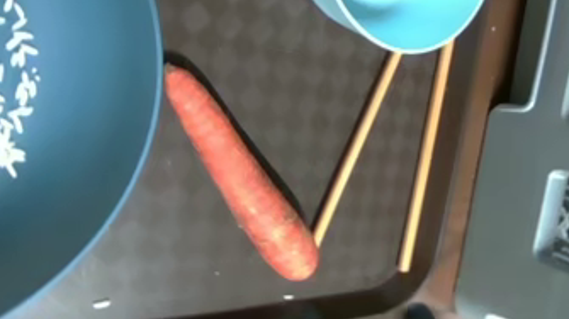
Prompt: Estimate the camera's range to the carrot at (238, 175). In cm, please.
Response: 27.3 centimetres

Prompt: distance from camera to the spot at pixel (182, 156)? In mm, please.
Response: 279 millimetres

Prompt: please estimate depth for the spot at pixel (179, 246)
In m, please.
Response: 0.289 metres

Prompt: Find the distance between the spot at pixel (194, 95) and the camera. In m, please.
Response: 0.258 metres

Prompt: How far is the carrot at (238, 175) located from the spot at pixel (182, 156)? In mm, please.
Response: 30 millimetres

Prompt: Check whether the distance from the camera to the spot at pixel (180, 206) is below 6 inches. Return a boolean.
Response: false

